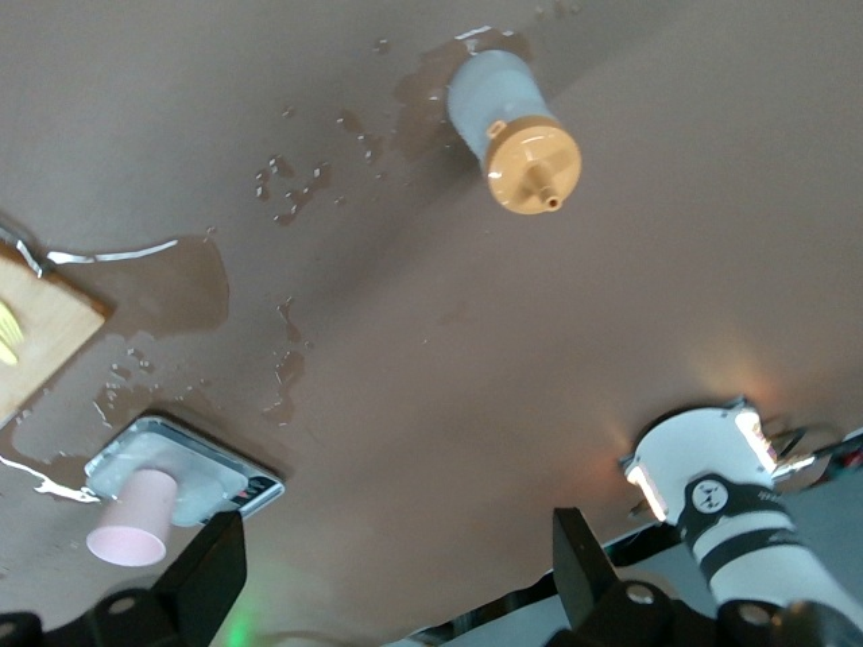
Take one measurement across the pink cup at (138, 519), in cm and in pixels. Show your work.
Actual size ≈ 7.4 cm
Edges: (112, 501), (166, 539)
Apparent size = √((166 - 112)² + (539 - 501)²) = 66 px
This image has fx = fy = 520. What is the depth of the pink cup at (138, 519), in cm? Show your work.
Depth = focal length · actual size / apparent size = 520 · 7.4 / 66 = 58.3 cm
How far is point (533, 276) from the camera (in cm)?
53.4
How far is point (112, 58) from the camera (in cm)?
38.2
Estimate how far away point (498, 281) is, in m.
0.54
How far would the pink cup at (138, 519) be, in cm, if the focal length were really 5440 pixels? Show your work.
Depth = focal length · actual size / apparent size = 5440 · 7.4 / 66 = 609.9 cm
